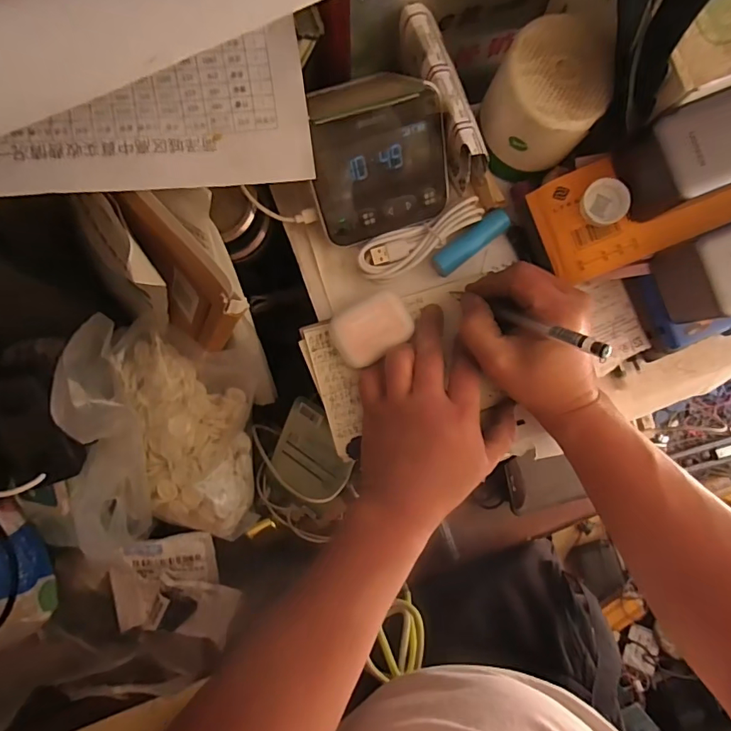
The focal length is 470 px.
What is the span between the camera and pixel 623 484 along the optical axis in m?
0.306

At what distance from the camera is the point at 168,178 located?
0.946 ft

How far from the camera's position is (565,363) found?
0.299m

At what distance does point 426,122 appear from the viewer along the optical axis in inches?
12.29

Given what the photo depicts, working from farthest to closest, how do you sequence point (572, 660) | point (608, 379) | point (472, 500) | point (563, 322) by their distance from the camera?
point (472, 500), point (572, 660), point (608, 379), point (563, 322)

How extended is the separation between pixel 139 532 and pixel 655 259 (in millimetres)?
499

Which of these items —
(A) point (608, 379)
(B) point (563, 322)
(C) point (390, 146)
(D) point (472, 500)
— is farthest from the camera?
(D) point (472, 500)

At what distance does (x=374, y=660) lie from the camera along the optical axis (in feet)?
1.319

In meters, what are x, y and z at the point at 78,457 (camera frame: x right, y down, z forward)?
(-0.242, 0.078, 0.415)

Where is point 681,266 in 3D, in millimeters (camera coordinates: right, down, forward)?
(208, -65, 300)

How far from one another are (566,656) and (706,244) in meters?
0.381

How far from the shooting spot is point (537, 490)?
1.791 feet

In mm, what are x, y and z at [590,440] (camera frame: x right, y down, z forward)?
(154, 51, 313)

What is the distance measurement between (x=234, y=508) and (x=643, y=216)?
0.432 metres

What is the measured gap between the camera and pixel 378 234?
13.96 inches

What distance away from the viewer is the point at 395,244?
352mm

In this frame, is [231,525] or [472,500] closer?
[231,525]

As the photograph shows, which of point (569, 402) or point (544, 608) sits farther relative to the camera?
point (544, 608)

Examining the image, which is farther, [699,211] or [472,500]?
[472,500]

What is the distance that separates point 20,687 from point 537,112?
794 millimetres

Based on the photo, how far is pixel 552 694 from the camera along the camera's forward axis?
0.340 metres

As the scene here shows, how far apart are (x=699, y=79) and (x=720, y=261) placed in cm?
10.6

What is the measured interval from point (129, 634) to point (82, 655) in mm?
47
